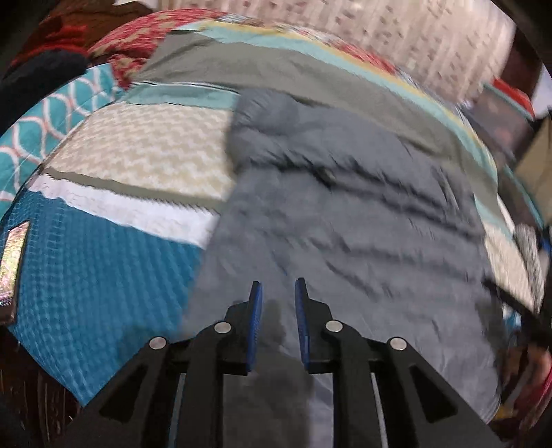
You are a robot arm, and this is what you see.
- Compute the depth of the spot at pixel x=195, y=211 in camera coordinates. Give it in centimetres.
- The spot at pixel x=195, y=211 has a depth from the camera of 21.4 cm.
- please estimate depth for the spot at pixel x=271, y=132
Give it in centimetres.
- The distance between the lens and the spot at pixel x=271, y=132 is 27.2 cm.
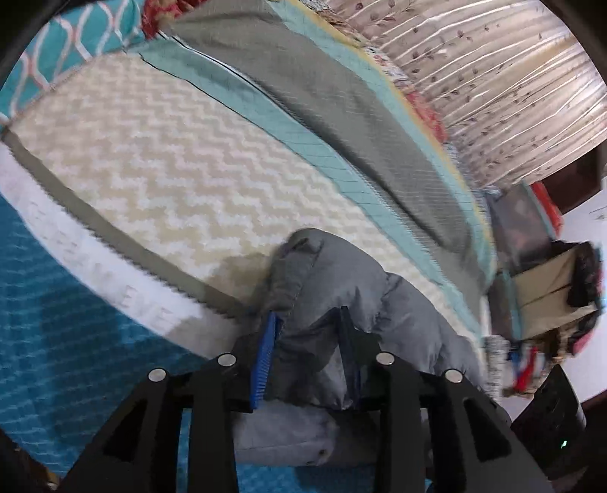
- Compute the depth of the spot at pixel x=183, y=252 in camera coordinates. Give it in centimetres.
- The spot at pixel x=183, y=252 has a depth from the camera of 19.6 cm.
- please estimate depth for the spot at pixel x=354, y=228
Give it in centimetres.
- The distance between the lens and the spot at pixel x=354, y=228 is 39.0 cm.
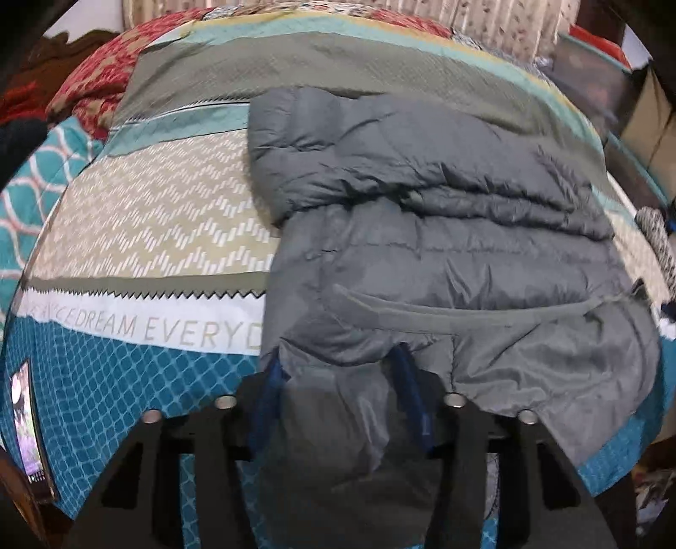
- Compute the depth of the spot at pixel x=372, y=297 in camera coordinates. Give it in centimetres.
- The spot at pixel x=372, y=297 has a depth from the camera of 15.6 cm.
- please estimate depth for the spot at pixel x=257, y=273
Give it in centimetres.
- The distance between the lens and the spot at pixel x=257, y=273 is 18.8 cm.
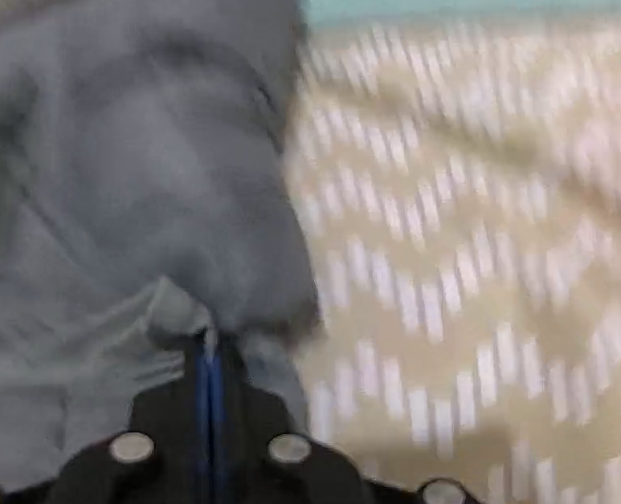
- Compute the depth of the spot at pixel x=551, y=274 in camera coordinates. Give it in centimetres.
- The spot at pixel x=551, y=274 has a depth from the camera of 14.2 cm.
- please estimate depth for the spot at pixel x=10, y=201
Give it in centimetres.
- The distance between the lens and the spot at pixel x=10, y=201 is 17.0 cm.
